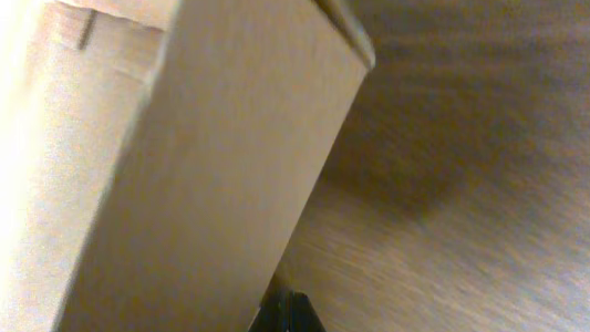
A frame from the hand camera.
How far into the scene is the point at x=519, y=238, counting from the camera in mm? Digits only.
96

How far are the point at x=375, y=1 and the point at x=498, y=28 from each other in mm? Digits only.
37

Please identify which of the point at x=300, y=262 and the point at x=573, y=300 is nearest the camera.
point at x=573, y=300

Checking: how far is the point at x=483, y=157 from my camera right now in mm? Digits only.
99

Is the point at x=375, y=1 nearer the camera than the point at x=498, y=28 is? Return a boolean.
False

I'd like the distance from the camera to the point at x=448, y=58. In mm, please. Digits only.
100

